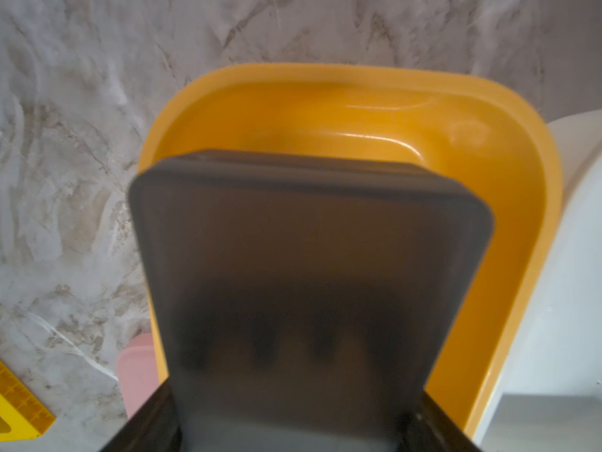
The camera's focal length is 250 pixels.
### What's the distance to the point at [28, 123] from the camera position in mm? Format: JSON
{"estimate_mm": 150}

### What's the distance to the yellow bin at pixel [516, 196] from the camera position in mm? Format: JSON
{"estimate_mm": 105}

### What's the distance to the point at [180, 42] from the camera position in mm? Format: JSON
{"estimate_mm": 140}

